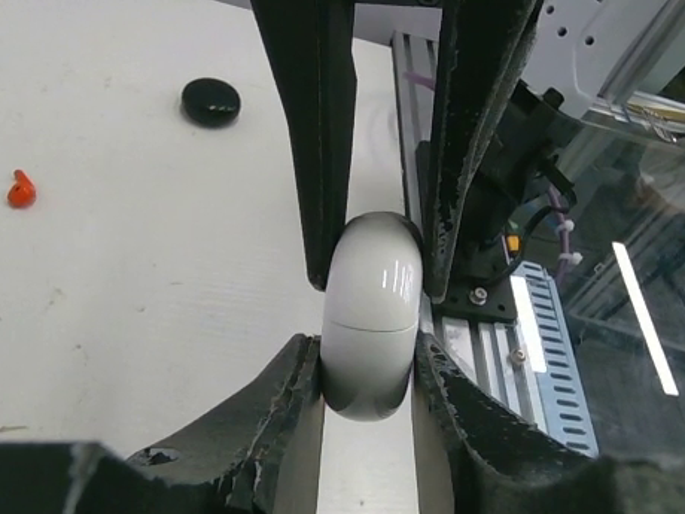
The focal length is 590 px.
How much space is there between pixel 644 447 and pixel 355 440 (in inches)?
8.62

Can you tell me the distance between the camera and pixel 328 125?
0.386ft

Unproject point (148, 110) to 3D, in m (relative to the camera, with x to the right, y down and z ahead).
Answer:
(-0.160, -0.120, 0.492)

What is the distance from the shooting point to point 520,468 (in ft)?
0.218

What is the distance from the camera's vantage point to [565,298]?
1.587ft

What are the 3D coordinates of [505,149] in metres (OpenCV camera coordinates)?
(0.111, -0.073, 0.397)

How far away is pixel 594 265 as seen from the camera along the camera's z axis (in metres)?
0.521

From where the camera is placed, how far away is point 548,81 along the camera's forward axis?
1.238 ft

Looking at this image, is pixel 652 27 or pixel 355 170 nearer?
pixel 355 170

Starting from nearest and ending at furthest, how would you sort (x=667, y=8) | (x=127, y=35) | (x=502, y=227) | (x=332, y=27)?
(x=332, y=27) → (x=502, y=227) → (x=127, y=35) → (x=667, y=8)

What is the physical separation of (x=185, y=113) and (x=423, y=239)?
419mm

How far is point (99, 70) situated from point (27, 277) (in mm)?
223

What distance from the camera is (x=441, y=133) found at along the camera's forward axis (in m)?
0.112

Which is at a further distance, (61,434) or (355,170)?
(355,170)

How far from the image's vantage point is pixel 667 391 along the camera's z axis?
448 millimetres

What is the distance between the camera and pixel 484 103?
0.357ft

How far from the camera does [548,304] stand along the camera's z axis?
1.552 ft

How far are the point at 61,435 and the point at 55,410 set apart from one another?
15mm

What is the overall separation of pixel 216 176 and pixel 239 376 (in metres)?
0.175

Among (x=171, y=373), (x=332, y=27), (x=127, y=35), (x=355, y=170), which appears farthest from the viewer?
(x=127, y=35)

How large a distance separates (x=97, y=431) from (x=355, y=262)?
256 mm

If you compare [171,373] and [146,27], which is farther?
[146,27]

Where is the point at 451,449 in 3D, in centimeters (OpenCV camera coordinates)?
(1.5, 2.6, 7.6)
